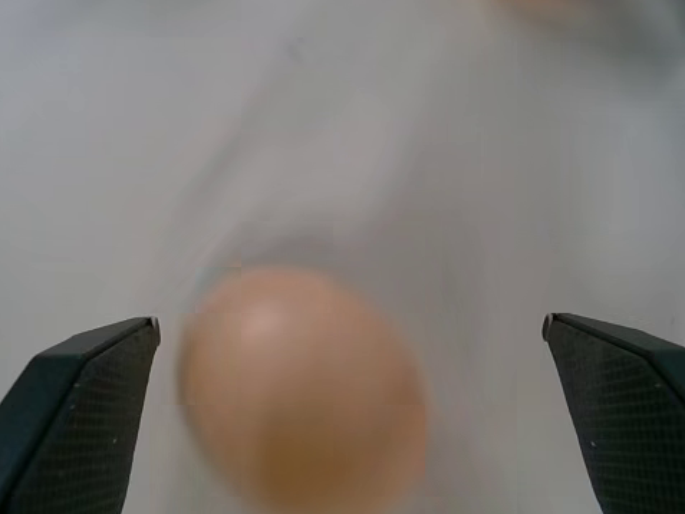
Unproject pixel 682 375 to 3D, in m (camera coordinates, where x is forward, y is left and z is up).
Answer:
(0.071, -0.042, -0.015)

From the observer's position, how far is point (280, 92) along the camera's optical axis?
167 mm

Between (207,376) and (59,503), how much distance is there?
4.5cm

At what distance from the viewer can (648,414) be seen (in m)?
0.07

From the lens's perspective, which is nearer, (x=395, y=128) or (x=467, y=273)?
(x=467, y=273)

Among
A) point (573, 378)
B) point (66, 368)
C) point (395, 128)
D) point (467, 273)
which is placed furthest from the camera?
point (395, 128)

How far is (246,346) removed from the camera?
0.11 m

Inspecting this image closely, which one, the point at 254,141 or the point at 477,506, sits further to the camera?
the point at 254,141

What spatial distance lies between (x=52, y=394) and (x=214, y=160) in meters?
0.10

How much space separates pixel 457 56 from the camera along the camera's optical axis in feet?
0.56

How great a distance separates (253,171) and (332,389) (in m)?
0.07

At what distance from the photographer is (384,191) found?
0.15 m

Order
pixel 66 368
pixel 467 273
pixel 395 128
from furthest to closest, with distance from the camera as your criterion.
pixel 395 128, pixel 467 273, pixel 66 368

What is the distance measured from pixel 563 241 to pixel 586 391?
54 millimetres

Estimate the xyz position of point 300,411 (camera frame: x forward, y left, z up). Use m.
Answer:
(0.096, 0.007, -0.027)

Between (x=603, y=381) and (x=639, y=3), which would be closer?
(x=603, y=381)

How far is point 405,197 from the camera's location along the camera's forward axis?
14.6cm

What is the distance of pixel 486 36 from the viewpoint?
174 millimetres

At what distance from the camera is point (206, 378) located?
10.5 cm

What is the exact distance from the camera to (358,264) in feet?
0.44

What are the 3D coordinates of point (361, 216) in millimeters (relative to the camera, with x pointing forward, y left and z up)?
(143, -5, 10)

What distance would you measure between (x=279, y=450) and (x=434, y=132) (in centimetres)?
9.8

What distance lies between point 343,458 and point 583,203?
8.9 centimetres
